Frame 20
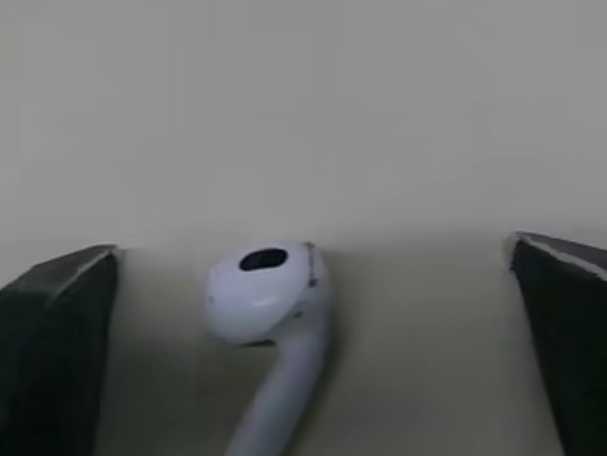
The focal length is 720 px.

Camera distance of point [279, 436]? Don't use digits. nine centimetres
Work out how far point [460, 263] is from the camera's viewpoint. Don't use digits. ten centimetres
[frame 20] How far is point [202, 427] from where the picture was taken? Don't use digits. nine centimetres
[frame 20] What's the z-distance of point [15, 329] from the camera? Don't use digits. seven centimetres
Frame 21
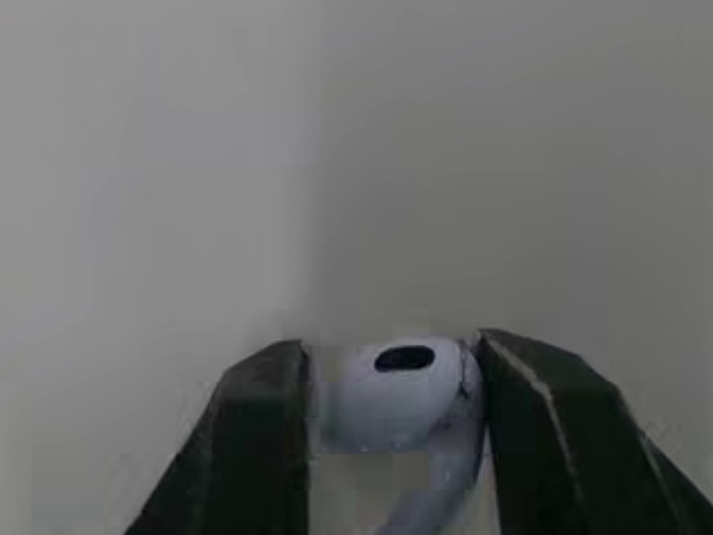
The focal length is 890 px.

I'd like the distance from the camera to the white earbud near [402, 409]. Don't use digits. ten centimetres
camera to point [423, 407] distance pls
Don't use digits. ten centimetres
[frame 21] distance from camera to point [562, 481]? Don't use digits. seven centimetres
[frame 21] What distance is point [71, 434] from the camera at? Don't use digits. eleven centimetres
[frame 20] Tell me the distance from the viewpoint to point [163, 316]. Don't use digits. ten centimetres
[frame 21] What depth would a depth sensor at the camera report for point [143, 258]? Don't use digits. eleven centimetres
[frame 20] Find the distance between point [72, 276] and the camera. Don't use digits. eight centimetres
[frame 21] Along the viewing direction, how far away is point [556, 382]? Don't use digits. eight centimetres
